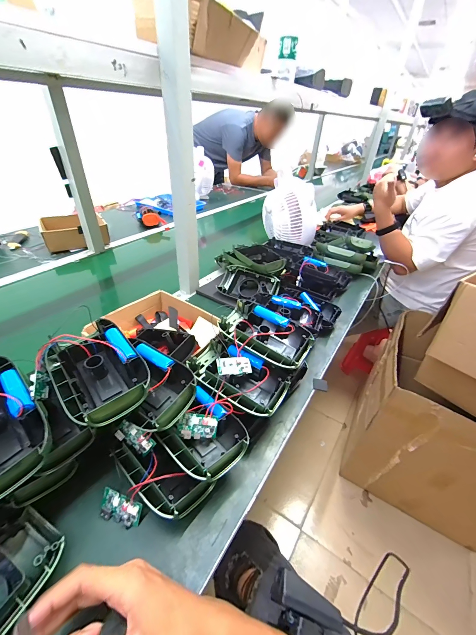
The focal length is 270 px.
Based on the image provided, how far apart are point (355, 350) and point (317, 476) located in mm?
703

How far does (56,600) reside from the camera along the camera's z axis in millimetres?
216

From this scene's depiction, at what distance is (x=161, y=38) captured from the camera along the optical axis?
1.521 ft

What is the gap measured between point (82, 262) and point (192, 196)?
581mm

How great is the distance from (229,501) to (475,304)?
675 millimetres

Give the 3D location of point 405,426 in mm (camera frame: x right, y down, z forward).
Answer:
(502, 326, 812)

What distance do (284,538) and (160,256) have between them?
121.1 cm

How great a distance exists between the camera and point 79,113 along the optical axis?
6.238 feet

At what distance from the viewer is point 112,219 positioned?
1363mm

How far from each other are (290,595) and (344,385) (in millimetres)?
1347

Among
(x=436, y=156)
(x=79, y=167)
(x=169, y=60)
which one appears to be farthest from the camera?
(x=436, y=156)

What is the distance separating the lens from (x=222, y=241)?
7.268ft

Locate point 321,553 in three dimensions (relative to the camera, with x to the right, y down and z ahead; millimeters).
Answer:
(279, 788, 905)

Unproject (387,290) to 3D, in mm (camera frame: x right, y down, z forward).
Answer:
(662, -119, 1195)

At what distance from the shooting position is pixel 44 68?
366 millimetres

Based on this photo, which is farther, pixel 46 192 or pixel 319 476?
pixel 46 192

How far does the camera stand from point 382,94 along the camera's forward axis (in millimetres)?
1838

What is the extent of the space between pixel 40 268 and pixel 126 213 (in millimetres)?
676

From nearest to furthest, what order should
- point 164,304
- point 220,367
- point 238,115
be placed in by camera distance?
point 220,367
point 164,304
point 238,115

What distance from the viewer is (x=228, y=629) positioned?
0.244 metres

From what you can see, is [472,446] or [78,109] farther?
[78,109]

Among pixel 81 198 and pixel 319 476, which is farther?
pixel 319 476

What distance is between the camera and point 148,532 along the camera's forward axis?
1.081 ft
